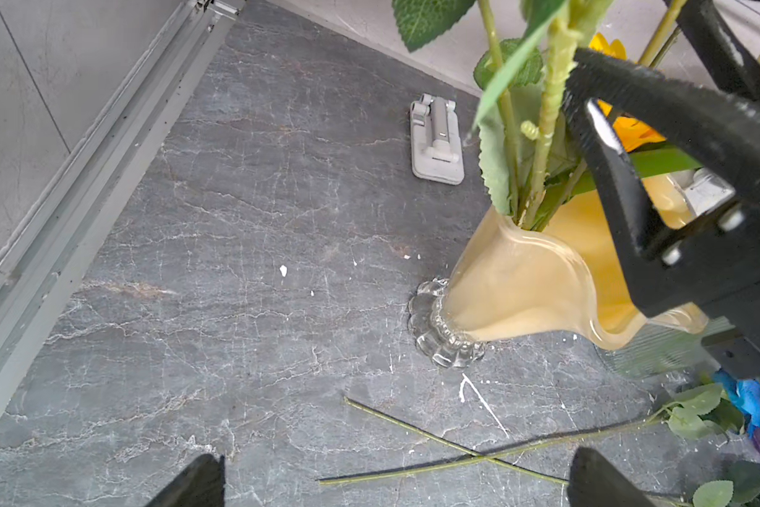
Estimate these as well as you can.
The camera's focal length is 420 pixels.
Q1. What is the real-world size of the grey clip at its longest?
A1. 110 mm

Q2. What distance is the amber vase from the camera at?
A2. 247 mm

